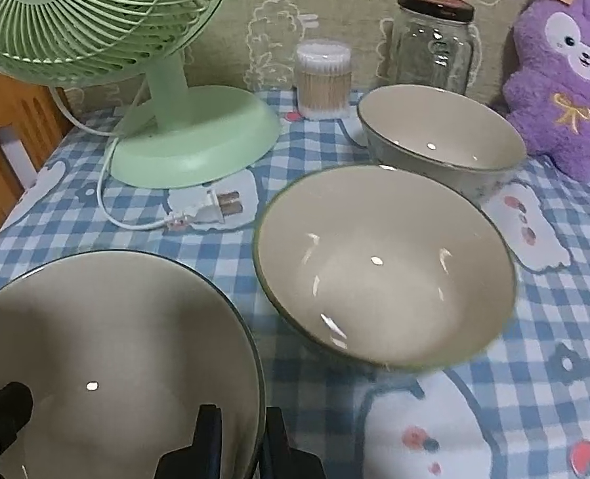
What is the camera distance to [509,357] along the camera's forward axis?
0.217 meters

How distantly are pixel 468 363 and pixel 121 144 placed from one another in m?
0.337

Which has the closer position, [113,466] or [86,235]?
[113,466]

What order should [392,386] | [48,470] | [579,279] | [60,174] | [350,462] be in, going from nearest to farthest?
[48,470] < [350,462] < [392,386] < [579,279] < [60,174]

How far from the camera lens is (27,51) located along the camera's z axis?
0.657 feet

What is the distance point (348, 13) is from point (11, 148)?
488 mm

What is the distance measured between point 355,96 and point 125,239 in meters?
0.299

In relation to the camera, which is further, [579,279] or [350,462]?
[579,279]

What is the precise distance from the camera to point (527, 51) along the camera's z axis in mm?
345

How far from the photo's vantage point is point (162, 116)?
351 mm

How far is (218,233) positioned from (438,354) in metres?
0.173

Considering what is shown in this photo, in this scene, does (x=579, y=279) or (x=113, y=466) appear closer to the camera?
(x=113, y=466)

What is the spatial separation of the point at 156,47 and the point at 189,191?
125mm

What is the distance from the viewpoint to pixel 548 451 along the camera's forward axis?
173 mm

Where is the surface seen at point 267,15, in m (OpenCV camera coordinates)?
(-0.021, -0.247, 0.394)

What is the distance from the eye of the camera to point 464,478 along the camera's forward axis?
0.549 ft

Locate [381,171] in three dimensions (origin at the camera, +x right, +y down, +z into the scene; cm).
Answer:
(5.0, -4.0, 22.7)

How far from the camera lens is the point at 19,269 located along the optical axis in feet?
0.879

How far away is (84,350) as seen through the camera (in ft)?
0.496

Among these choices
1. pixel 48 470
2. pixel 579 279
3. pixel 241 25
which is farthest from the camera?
pixel 241 25

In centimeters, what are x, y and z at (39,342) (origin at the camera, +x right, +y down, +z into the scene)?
(-10.7, 4.0, 14.1)

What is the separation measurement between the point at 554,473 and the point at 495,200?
22.0cm

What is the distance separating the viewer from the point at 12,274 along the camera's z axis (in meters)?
0.264
